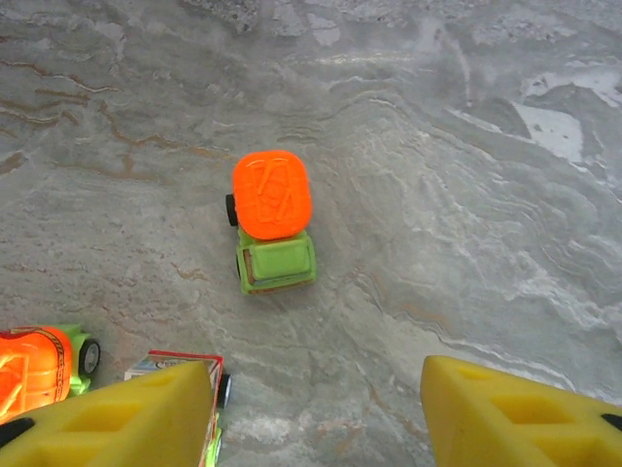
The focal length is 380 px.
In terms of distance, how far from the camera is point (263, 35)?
164mm

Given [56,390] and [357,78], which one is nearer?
[56,390]

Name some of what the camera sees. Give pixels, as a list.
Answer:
- red-rimmed car (171, 360)

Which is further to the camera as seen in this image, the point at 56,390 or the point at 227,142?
the point at 227,142

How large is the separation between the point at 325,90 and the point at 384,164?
0.04m

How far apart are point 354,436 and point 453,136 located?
13.3 cm

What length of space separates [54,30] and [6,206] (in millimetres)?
77

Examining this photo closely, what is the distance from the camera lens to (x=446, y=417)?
0.252ft

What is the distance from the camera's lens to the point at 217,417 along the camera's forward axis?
0.475 feet

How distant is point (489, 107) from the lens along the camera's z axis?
0.17 m

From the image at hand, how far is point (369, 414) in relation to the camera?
15.5 cm

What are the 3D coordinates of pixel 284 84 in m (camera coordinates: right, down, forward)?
(-0.012, -0.064, 0.163)

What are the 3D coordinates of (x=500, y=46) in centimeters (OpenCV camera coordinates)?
(8.4, -8.4, 16.8)

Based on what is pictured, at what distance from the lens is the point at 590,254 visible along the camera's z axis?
0.536ft

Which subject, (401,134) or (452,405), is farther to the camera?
(401,134)

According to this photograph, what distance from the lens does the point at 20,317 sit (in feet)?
0.50

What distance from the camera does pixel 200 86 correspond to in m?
0.16

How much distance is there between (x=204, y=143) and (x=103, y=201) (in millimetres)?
48
